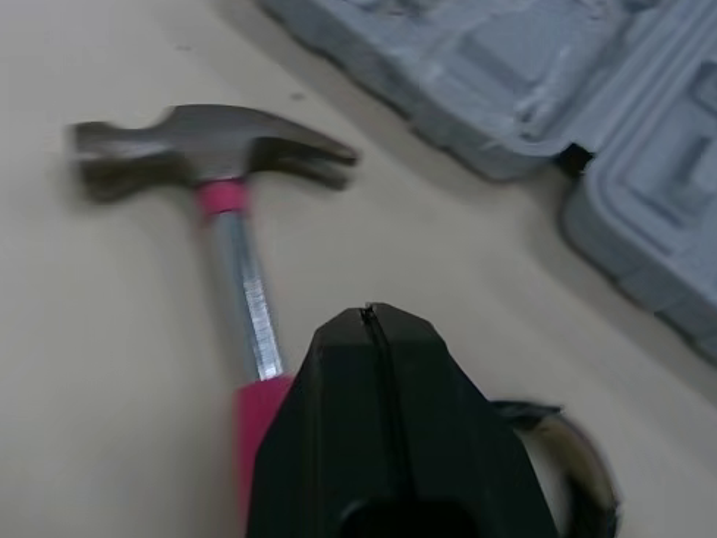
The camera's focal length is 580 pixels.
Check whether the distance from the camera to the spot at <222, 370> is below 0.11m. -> no
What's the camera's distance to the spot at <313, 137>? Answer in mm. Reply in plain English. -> The distance from the camera to the spot at <313, 137> is 159mm.
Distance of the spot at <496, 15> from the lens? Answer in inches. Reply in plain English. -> In camera coordinates, the spot at <496, 15> has a depth of 8.3in.
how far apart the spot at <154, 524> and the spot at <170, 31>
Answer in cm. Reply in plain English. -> In the real scene, the spot at <154, 524> and the spot at <170, 31> are separated by 15.1cm, point to point.
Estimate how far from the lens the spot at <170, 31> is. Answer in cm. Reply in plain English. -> The depth of the spot at <170, 31> is 18.7cm.
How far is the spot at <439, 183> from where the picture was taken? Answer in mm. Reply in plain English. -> The estimated depth of the spot at <439, 183> from the camera is 175mm.
